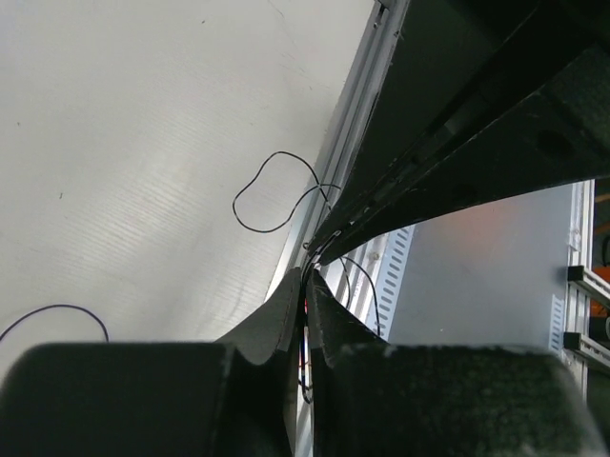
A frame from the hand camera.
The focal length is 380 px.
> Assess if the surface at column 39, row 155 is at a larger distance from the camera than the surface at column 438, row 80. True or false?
true
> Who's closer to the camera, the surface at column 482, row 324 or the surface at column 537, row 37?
surface at column 537, row 37
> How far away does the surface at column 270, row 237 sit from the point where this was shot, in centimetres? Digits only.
40.4
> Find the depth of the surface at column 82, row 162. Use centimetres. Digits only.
32.7
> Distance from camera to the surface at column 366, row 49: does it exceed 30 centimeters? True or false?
true
